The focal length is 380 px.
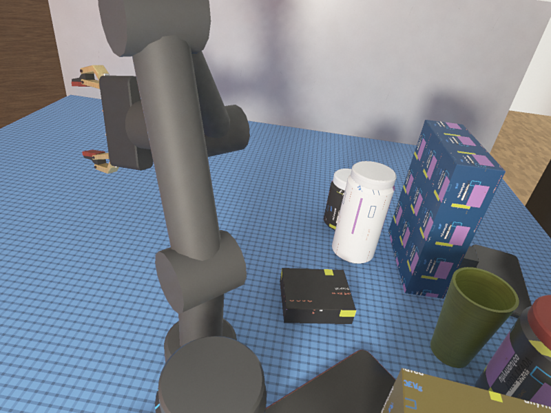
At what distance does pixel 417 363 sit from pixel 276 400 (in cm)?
17.6

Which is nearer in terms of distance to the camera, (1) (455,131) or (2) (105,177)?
(1) (455,131)

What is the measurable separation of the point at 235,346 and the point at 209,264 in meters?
0.08

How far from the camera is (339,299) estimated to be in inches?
19.18

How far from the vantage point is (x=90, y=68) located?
529mm

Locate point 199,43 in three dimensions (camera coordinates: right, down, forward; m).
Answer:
(-0.059, -0.127, 0.297)

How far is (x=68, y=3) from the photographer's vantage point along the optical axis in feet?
3.14

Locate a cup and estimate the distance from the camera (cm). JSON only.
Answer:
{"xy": [469, 317], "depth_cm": 40.2}

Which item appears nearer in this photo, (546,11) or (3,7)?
(546,11)

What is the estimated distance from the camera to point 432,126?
0.54 metres

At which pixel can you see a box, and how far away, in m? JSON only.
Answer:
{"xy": [441, 206], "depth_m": 0.467}

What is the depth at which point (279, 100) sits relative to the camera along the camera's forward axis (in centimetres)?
101.7

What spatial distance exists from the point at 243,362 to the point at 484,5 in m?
0.94

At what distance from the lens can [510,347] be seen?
368mm

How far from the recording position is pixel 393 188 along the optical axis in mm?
535

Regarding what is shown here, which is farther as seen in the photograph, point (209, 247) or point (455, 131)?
point (455, 131)

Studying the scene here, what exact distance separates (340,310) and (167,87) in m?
0.33

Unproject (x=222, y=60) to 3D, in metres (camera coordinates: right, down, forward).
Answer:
(-0.138, -0.376, 0.982)

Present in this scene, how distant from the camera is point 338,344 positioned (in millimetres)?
462

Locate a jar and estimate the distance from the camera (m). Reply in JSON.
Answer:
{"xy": [363, 211], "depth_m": 0.535}
